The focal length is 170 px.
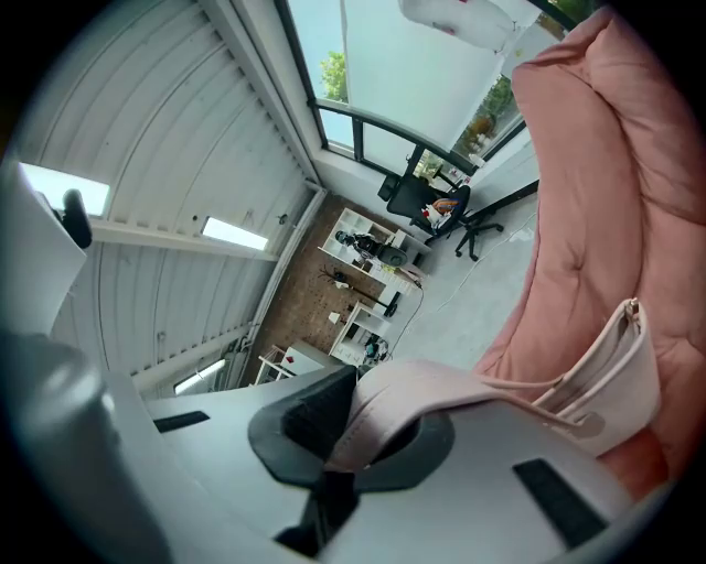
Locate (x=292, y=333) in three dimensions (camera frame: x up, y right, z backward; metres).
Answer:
(-1.357, -1.735, -4.487)

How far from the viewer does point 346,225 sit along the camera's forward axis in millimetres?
4018

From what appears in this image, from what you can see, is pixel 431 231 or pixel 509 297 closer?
pixel 509 297

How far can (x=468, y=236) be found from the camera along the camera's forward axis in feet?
6.15

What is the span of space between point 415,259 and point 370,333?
218.4cm

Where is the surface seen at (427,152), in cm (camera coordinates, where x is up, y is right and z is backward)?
(189.7, 103.8, -193.4)

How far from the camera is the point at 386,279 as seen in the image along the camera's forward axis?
148.77 inches

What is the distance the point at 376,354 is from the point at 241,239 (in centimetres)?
315.4

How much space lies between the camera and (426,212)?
175.4cm

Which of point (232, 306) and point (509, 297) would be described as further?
point (232, 306)

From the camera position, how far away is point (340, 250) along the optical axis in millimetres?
4045

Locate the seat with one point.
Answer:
[618,165]

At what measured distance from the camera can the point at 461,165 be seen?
1.71 m

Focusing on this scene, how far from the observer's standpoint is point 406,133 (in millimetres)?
1739

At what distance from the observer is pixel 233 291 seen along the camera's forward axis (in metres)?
3.28

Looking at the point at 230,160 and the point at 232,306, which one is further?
the point at 232,306

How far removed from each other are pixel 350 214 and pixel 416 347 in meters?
3.35

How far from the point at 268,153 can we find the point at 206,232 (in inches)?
68.09
